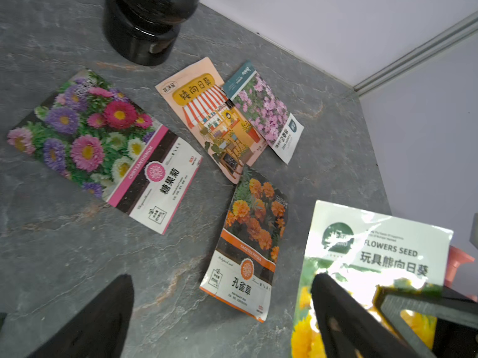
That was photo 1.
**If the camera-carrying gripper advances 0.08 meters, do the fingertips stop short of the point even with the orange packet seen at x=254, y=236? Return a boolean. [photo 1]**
True

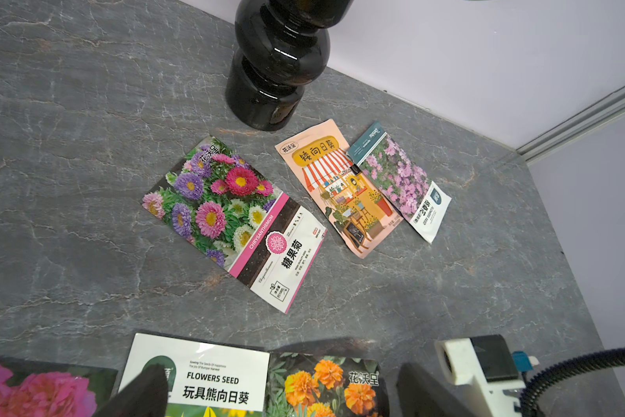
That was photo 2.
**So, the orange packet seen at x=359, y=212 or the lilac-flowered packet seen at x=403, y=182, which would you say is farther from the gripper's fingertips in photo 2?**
lilac-flowered packet

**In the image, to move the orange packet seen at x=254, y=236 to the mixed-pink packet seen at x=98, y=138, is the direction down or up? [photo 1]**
up

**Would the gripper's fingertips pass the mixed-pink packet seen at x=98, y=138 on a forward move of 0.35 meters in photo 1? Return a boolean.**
True

